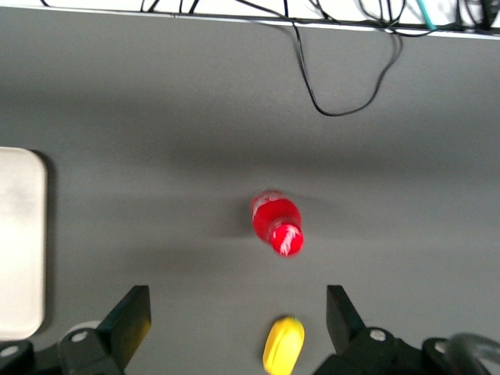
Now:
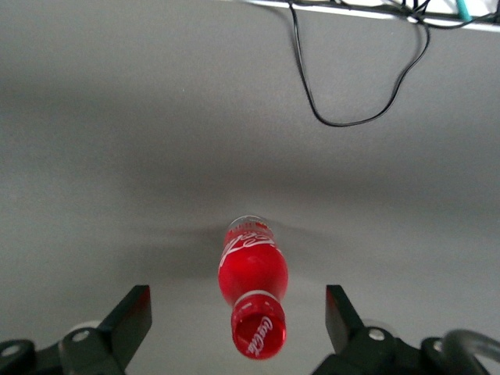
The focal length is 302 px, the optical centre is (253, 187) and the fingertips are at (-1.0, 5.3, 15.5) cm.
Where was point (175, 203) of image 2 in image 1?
[210, 180]
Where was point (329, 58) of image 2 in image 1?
[325, 63]
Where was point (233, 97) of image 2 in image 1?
[252, 96]
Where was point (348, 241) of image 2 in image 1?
[352, 207]
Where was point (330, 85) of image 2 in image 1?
[326, 84]
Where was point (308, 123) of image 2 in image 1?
[310, 114]
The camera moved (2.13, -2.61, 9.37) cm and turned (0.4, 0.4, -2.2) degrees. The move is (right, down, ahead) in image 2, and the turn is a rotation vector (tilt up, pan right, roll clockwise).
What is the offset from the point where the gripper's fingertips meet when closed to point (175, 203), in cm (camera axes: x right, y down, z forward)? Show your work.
In image 1: (210, 180)
Lens distortion: small
Without the rotation = (210, 180) rotated by (-0.4, -0.4, 2.2) degrees = (208, 180)
Disparity in x = 208 - 175 = 33 px
Pixels from centre = 208 - 253 = -45 px
Depth = (focal length * move right - pixels from centre * move ahead) / disparity = (302 * 2.13 - (-45) * 9.37) / 33 = (643.26 - (-421.65)) / 33 = 1064.91 / 33 = 32.3 cm
Right of the camera = (x - centre x) * depth / focal length = (175 - 253) * 32.3 / 302 = -8.3 cm
Down from the camera = (y - centre y) * depth / focal length = (203 - 187) * 32.3 / 302 = 1.7 cm
Offset = (right, down, depth) - fingertips = (-8.3, 1.7, 32.3) - (-1.0, 5.3, 15.5) = (-7.3, -3.6, 16.8) cm
Between the fingers? no
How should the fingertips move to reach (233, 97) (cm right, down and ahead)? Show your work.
In image 1: (252, 96)
Lens distortion: small
Without the rotation = (252, 96) rotated by (-0.4, -0.4, 2.2) degrees = (253, 98)
Disparity in x = 253 - 233 = 20 px
Pixels from centre = 253 - 253 = 0 px
Depth = (focal length * move right - pixels from centre * move ahead) / disparity = (302 * 2.13 - 0 * 9.37) / 20 = (643.26 - 0) / 20 = 643.26 / 20 = 32.2 cm
Right of the camera: about -2.2 cm
Down from the camera: about -9.7 cm
Offset = (right, down, depth) - fingertips = (-2.2, -9.7, 32.2) - (-1.0, 5.3, 15.5) = (-1.2, -15.0, 16.7) cm
Between the fingers? no
